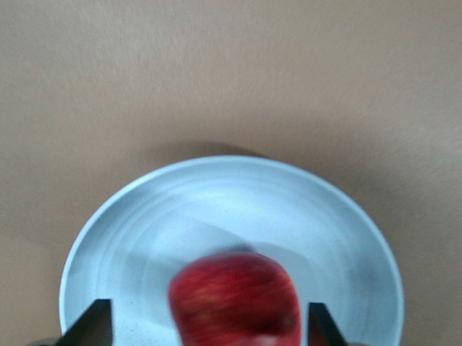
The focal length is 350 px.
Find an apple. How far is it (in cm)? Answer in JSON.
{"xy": [234, 300], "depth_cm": 17.3}
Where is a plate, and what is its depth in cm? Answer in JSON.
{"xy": [194, 209], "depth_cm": 20.6}
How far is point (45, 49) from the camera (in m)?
0.196
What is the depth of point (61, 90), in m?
0.201
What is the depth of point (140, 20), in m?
0.192
